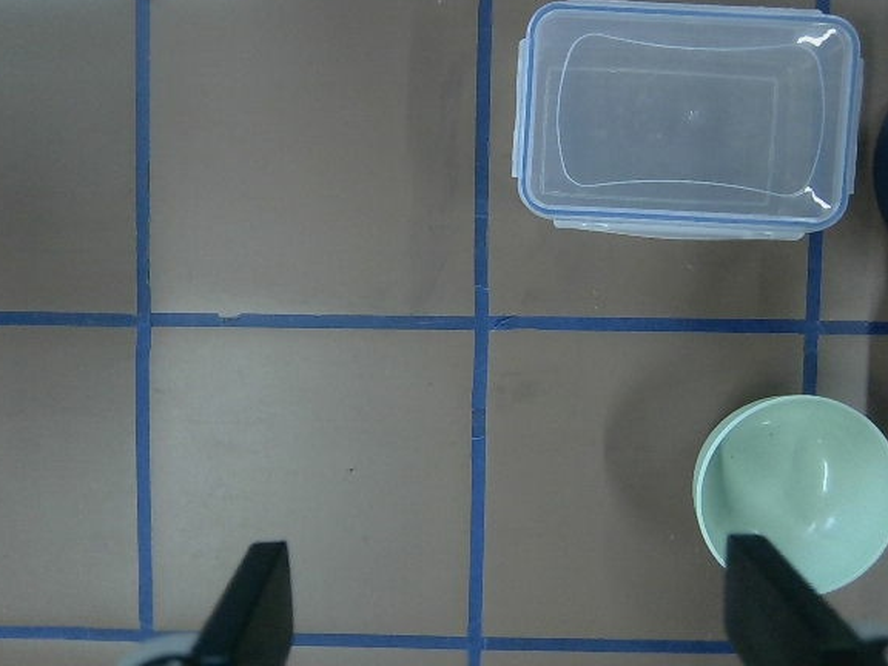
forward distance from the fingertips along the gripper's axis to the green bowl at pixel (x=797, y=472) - 13.7 inches
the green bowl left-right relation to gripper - right
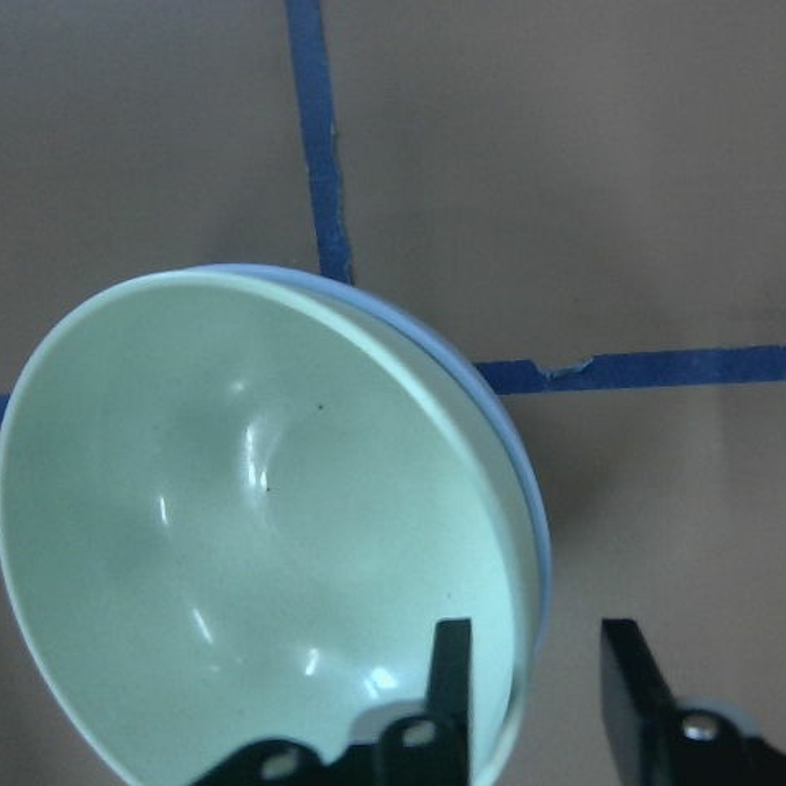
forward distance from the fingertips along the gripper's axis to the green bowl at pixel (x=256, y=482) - 2.6 inches
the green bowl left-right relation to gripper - left
